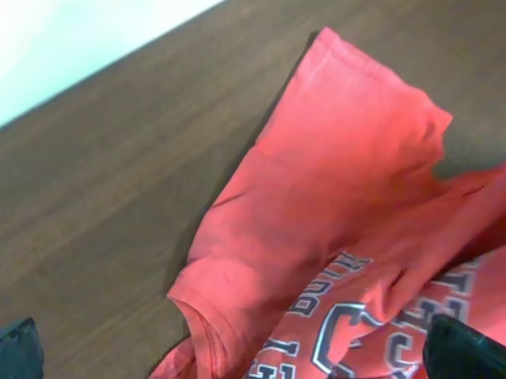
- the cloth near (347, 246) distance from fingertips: 32.5 cm
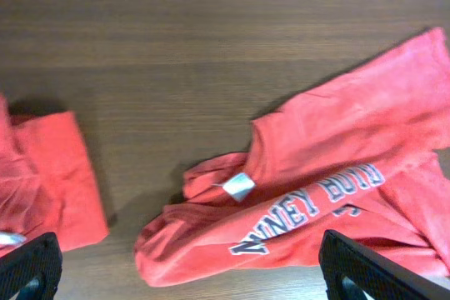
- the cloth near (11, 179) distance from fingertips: 31.4 cm
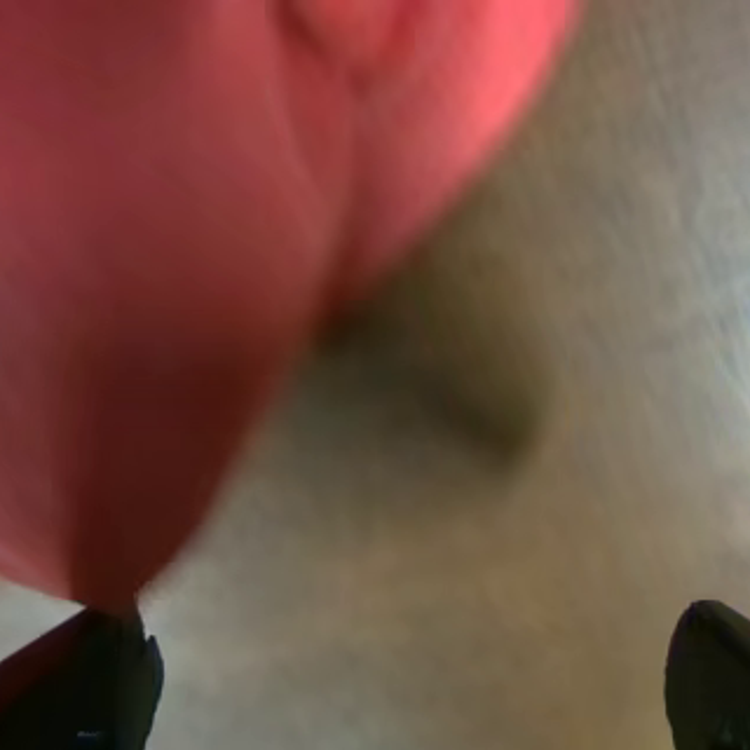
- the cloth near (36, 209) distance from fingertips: 7.7 cm
